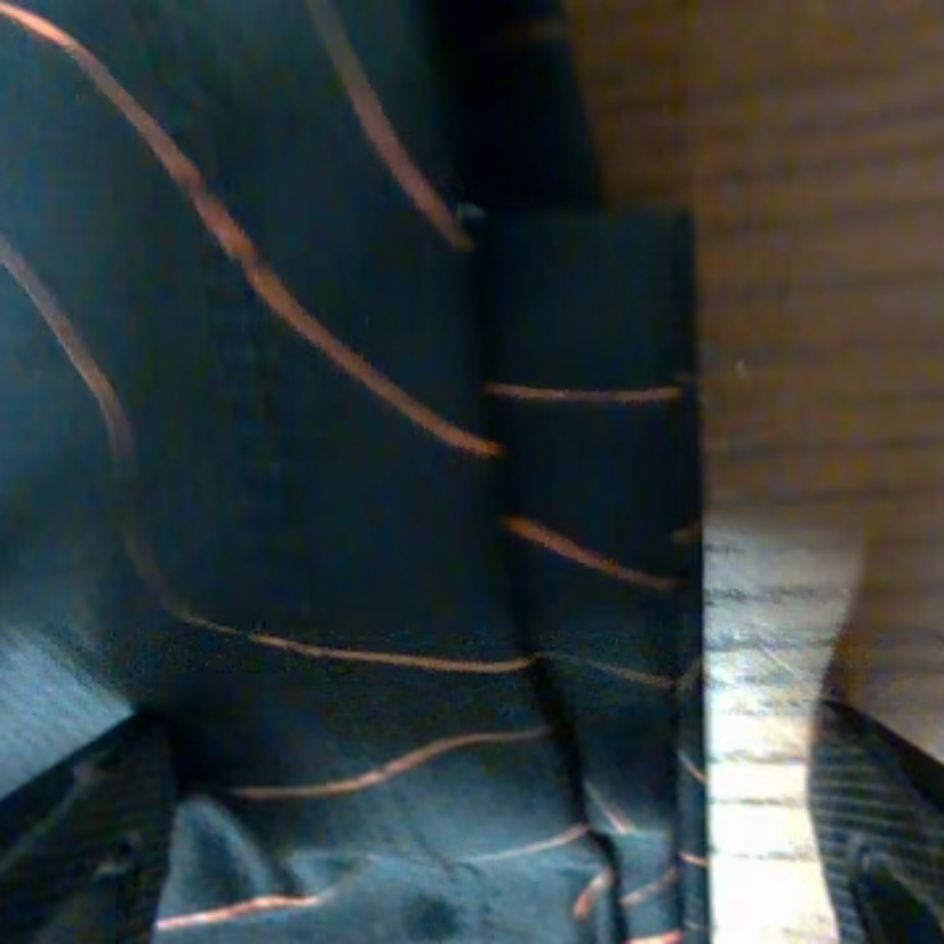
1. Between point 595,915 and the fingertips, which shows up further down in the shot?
point 595,915
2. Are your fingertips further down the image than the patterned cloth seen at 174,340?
yes
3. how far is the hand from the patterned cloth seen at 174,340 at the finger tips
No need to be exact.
roughly 6 centimetres
